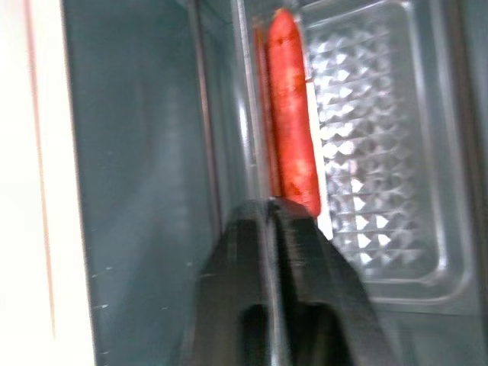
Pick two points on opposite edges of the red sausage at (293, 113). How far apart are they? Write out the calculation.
Physical size ≈ 1.3 cm
Edges: (273, 116), (307, 112)
Size in the image = sqrt((307 - 273)^2 + (116 - 112)^2) = 34 px
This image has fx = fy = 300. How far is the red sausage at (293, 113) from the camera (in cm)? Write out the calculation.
Depth = focal length * physical size / size in the image = 300 * 1.3 / 34 = 11.5 cm
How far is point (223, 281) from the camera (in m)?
0.061
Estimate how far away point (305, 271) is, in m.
0.061
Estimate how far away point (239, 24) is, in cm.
10.9
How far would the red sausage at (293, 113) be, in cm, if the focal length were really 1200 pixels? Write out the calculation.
Depth = focal length * physical size / size in the image = 1200 * 1.3 / 34 = 45.9 cm
